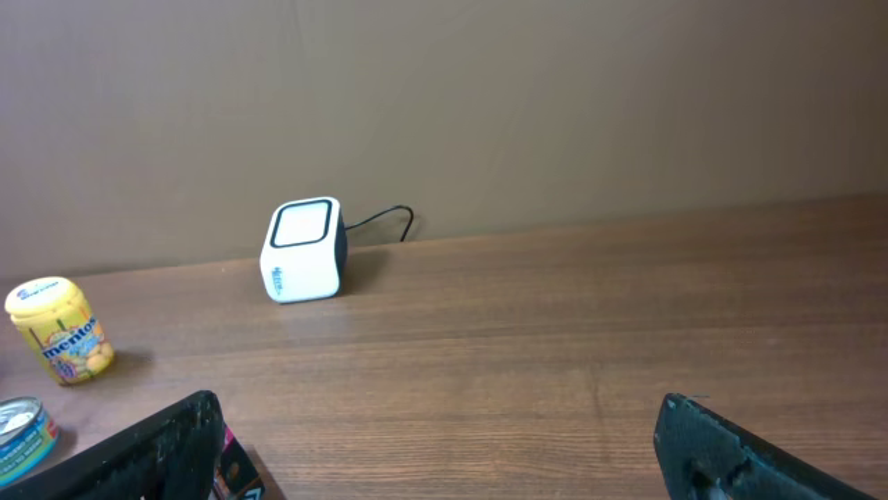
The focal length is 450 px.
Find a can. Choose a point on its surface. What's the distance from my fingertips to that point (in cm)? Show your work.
Where the fingertips would meet: at (438, 414), depth ≈ 9.5 cm
Can: at (47, 306), depth ≈ 41.9 cm
Ahead = object depth - fingertip depth = 41.9 - 9.5 = 32.4 cm
Right of the fingertips ≈ -36.8 cm
Down from the fingertips ≈ 1.9 cm
Total distance = √(ahead² + right² + down²) = √(32.4² + (-36.8)² + 1.9²) = 49.1 cm
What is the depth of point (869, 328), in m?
0.360
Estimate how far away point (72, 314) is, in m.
0.436
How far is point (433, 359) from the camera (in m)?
0.406
